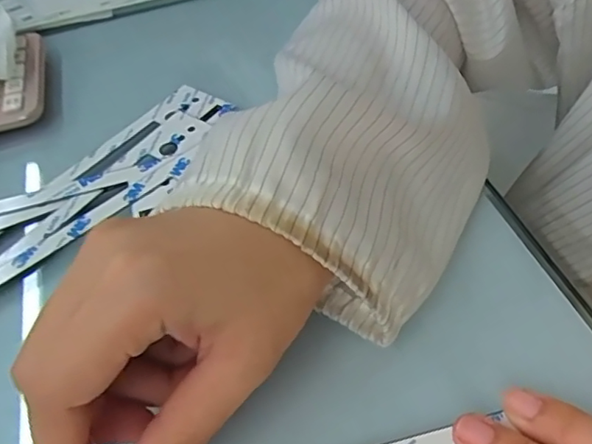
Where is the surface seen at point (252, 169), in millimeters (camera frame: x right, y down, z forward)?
(-15, -19, 197)

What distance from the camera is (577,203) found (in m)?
0.286

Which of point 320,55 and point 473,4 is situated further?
point 473,4

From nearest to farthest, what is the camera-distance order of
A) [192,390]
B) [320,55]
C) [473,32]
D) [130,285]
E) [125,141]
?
[130,285], [192,390], [320,55], [473,32], [125,141]

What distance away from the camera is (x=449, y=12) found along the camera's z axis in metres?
0.282

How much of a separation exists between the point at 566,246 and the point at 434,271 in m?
0.121

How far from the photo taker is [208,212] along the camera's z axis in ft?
0.636

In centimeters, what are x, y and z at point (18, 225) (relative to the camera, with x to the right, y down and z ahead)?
(-14.3, 0.2, 29.2)

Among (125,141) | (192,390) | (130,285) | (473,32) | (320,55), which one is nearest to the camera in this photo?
(130,285)

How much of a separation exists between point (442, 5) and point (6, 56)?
0.284 meters

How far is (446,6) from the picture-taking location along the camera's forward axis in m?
0.280

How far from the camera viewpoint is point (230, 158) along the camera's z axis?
0.204 meters

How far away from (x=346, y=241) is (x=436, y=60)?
103 mm

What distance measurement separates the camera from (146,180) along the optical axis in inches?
11.78

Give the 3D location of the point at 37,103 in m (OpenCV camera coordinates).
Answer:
(-0.162, -0.075, 0.354)

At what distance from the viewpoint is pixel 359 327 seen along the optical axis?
23.0cm

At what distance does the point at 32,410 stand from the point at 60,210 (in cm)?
14.7

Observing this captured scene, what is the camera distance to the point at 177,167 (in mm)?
303

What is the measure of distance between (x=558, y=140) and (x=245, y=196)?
0.667 feet

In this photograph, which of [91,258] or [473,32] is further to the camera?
[473,32]

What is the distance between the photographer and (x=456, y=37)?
28.7 cm

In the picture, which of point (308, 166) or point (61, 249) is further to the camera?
point (61, 249)

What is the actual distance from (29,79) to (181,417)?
0.909 ft
